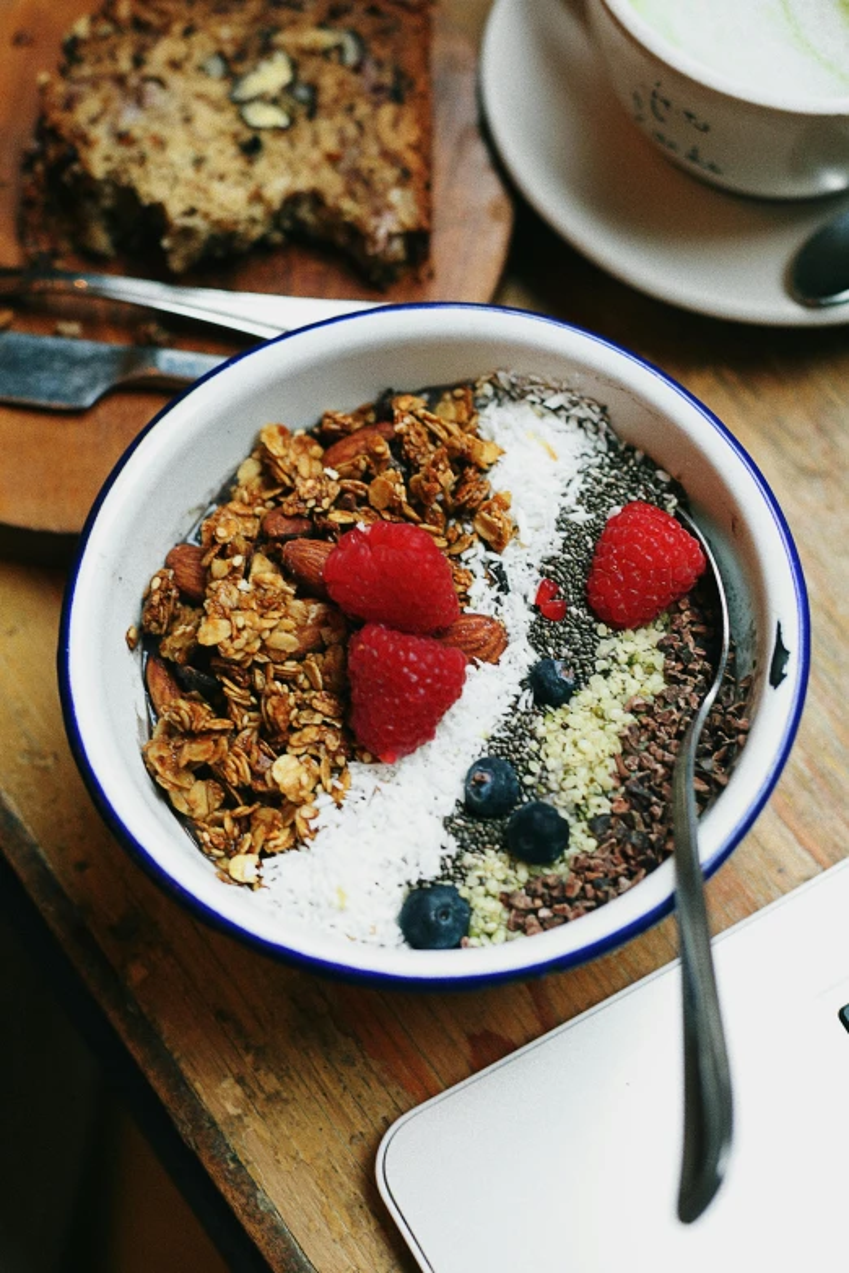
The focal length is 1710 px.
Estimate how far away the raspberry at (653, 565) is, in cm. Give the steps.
Edge pixels: (590, 608), (685, 529)
True size across the view: about 2.7 cm
Size in pixels = sqrt((685 - 590)^2 + (608 - 529)^2) = 124 px
Depth = focal length * true size / size in pixels = 1710 * 2.7 / 124 = 37.2 cm
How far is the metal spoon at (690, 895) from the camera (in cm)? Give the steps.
Edge pixels: (699, 531), (704, 1214)
True size across the view: about 13.3 cm
Size in pixels = sqrt((704 - 699)^2 + (1214 - 531)^2) = 683 px
Depth = focal length * true size / size in pixels = 1710 * 13.3 / 683 = 33.3 cm
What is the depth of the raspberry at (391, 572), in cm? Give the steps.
Edge pixels: (323, 581), (454, 581)
True size across the view: about 2.7 cm
Size in pixels = 454 - 323 = 131 px
Depth = focal length * true size / size in pixels = 1710 * 2.7 / 131 = 35.2 cm
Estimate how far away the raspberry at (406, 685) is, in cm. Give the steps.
Edge pixels: (389, 628), (389, 764)
True size across the view: about 2.8 cm
Size in pixels = 764 - 628 = 136 px
Depth = focal length * true size / size in pixels = 1710 * 2.8 / 136 = 35.2 cm
